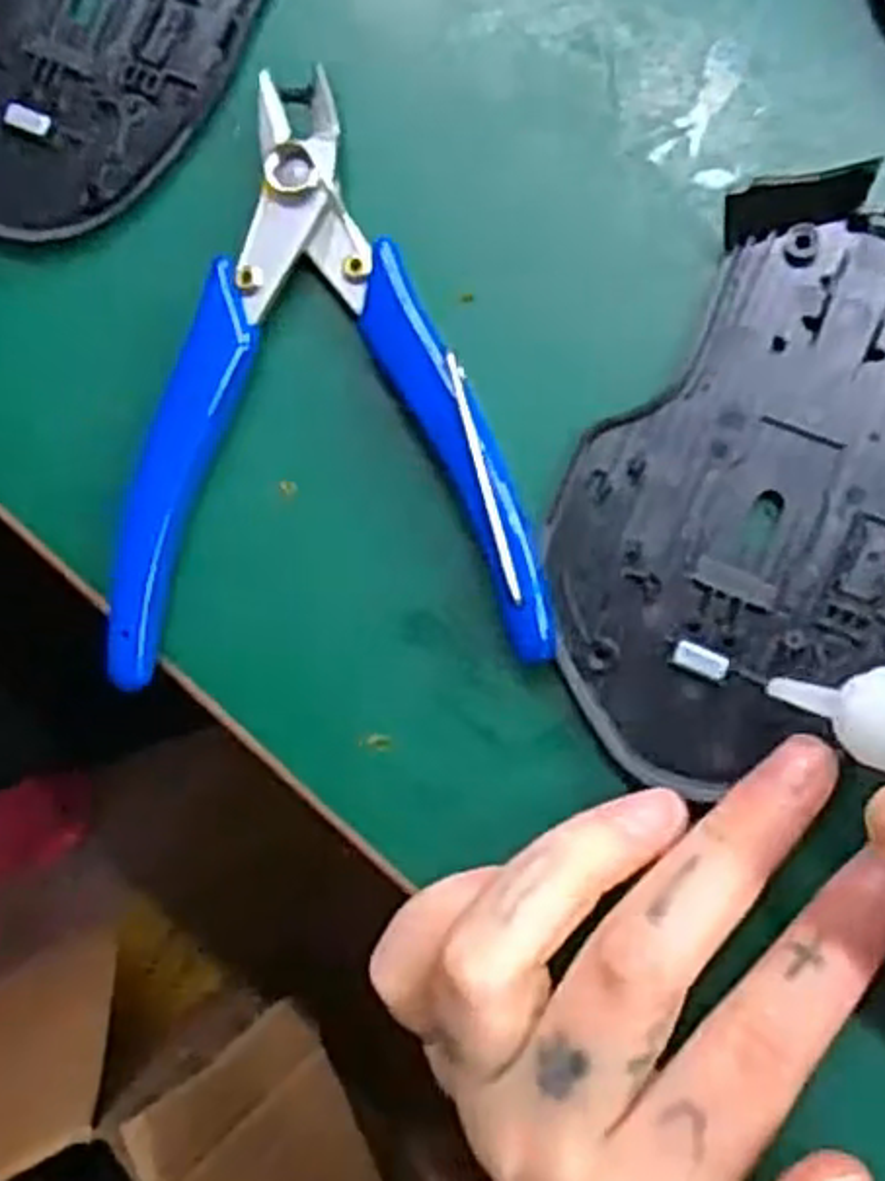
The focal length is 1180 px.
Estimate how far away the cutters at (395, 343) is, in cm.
24.0
